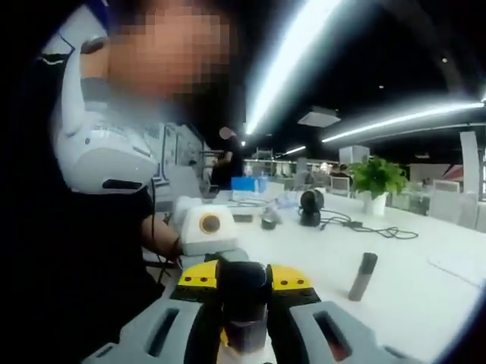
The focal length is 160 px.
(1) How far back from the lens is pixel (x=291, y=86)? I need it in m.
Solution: 2.491 meters
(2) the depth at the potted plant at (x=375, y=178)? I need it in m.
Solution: 0.607 meters
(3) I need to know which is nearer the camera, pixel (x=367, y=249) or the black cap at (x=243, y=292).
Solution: the black cap at (x=243, y=292)
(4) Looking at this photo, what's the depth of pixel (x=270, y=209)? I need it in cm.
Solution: 64.1 centimeters
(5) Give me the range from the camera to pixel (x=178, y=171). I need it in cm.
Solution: 123.3 centimeters
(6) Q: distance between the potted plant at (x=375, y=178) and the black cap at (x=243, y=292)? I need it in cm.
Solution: 81.0 centimeters
